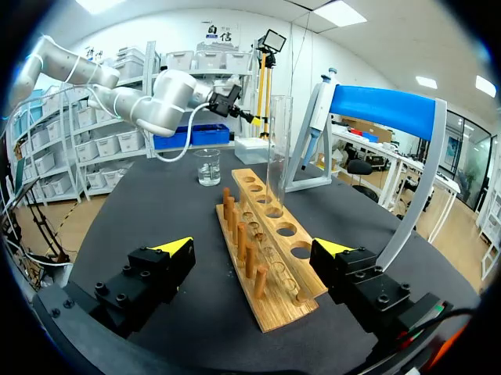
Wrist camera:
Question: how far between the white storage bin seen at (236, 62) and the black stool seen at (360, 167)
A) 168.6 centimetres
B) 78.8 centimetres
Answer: A

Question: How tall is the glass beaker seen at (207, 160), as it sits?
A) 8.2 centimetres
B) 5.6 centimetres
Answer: A

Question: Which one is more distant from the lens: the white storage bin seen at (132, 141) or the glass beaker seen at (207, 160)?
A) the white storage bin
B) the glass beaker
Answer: A

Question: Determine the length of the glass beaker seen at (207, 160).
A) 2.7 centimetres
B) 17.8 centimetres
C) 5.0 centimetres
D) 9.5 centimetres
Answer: D

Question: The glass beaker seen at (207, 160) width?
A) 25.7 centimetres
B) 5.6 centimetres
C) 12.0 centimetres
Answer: B

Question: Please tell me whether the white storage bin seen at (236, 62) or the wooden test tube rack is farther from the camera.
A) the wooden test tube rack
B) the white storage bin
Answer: B

